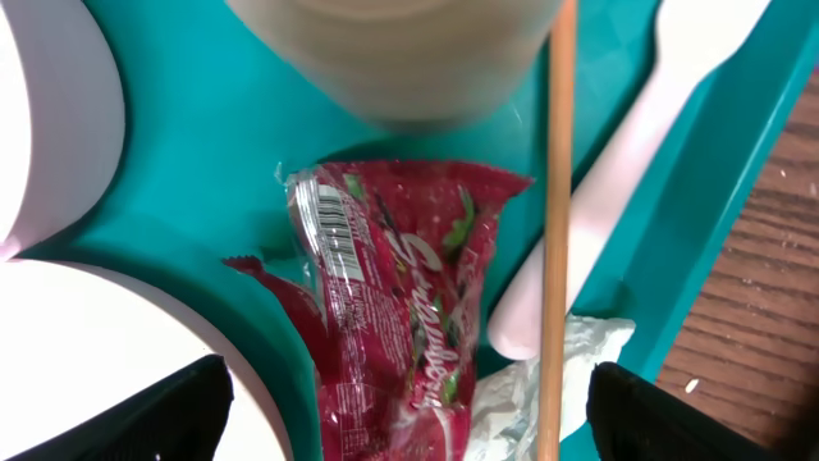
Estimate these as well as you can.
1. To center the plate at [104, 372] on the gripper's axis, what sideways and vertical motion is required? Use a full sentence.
The in-plane displacement from the gripper axis to the plate at [104, 372] amounts to 12.6 centimeters left and 5.4 centimeters down.
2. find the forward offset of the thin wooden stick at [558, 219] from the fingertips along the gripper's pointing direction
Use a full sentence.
The forward offset of the thin wooden stick at [558, 219] from the gripper's fingertips along the gripper's pointing direction is 4.4 centimeters.
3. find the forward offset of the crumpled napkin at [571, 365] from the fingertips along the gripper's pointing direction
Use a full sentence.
The forward offset of the crumpled napkin at [571, 365] from the gripper's fingertips along the gripper's pointing direction is 3.6 centimeters.
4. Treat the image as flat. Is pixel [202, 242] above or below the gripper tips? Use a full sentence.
Pixel [202, 242] appears above the gripper tips in the image.
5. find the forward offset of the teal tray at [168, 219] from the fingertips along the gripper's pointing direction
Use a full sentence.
The forward offset of the teal tray at [168, 219] from the gripper's fingertips along the gripper's pointing direction is 6.9 centimeters.
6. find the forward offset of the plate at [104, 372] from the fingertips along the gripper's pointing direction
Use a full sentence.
The forward offset of the plate at [104, 372] from the gripper's fingertips along the gripper's pointing direction is 5.6 centimeters.
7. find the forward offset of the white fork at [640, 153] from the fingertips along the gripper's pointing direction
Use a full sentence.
The forward offset of the white fork at [640, 153] from the gripper's fingertips along the gripper's pointing direction is 5.1 centimeters.
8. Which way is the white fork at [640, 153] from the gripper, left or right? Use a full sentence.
To grasp the white fork at [640, 153], the jaws have to slide right.
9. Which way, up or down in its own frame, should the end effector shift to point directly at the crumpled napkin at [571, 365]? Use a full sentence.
In the gripper's own frame, the vertical direction toward the crumpled napkin at [571, 365] is down.
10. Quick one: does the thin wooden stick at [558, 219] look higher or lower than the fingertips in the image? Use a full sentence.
The thin wooden stick at [558, 219] is higher in the image.
